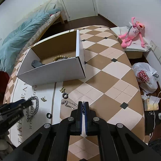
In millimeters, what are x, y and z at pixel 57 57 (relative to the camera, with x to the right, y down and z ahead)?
(-75, -76, 235)

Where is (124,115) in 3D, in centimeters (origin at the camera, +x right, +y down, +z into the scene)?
(8.7, 6.8, 12.0)

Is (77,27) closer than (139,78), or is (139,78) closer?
(139,78)

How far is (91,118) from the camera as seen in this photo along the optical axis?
82 millimetres

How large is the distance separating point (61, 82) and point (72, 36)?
5.38 inches

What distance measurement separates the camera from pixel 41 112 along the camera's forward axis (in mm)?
165

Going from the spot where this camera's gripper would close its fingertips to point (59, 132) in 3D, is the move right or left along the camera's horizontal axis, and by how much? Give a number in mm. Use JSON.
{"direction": "left", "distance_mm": 25}

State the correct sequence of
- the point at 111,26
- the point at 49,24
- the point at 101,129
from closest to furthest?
the point at 101,129 < the point at 49,24 < the point at 111,26

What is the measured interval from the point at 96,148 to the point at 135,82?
6.58 inches

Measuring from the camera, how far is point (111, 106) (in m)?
0.137

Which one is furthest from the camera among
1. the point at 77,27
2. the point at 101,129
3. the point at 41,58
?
the point at 77,27

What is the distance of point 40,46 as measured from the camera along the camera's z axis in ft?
0.711

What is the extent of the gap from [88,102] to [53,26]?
2.628 m

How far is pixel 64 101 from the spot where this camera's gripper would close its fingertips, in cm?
5.6

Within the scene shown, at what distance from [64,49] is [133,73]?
8.71 inches

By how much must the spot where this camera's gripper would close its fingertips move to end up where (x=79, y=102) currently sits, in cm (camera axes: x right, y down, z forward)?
(-0.7, -0.8, -1.1)

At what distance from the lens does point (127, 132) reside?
0.048m

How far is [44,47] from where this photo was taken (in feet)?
0.731

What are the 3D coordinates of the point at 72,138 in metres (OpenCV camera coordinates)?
(-0.017, 0.116, 0.122)

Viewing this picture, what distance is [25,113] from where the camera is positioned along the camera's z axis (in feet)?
0.569

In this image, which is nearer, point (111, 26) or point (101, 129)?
point (101, 129)

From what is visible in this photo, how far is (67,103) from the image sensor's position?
0.162 meters

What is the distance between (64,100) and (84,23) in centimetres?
186.8

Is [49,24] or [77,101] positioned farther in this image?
[49,24]

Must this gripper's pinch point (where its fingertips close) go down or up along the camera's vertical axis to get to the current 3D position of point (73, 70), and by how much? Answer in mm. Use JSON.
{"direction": "up", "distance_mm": 63}

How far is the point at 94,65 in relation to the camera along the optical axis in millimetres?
195

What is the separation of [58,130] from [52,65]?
0.368ft
